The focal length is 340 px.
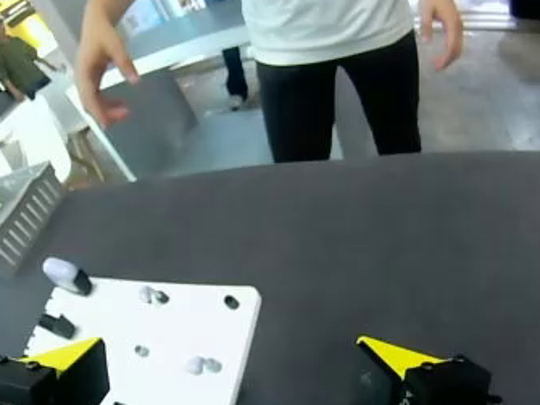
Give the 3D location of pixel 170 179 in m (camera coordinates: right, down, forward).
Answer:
(-0.146, -0.034, 0.487)

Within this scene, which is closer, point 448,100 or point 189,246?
point 189,246

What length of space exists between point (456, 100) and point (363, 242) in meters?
1.638

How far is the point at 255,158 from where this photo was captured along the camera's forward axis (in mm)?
1646

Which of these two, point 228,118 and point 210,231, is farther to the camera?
point 228,118

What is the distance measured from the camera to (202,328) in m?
0.289

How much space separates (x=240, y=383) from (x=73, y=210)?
0.456 m

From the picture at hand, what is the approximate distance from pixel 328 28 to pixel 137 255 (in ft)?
1.618

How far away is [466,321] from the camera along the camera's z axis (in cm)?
21.8

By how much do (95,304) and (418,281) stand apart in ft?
1.130

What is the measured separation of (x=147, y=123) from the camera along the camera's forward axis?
183.6cm

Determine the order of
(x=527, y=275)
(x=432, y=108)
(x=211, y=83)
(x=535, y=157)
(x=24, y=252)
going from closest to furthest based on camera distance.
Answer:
(x=527, y=275) → (x=535, y=157) → (x=24, y=252) → (x=432, y=108) → (x=211, y=83)

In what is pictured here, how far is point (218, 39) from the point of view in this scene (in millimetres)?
996

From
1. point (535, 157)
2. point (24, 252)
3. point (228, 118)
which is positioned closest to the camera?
point (535, 157)

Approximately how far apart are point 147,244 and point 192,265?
0.086 metres

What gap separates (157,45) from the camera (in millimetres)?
1167

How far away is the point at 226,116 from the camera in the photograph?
2.083 meters

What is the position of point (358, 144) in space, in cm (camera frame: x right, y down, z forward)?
(37.0, -24.4, 138.3)

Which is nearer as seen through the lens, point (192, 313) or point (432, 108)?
point (192, 313)

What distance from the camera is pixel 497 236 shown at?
0.836ft

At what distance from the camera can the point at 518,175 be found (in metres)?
0.287

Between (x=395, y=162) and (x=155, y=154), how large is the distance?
173.8 centimetres

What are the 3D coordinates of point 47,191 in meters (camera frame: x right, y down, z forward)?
(-0.412, -0.027, 0.540)
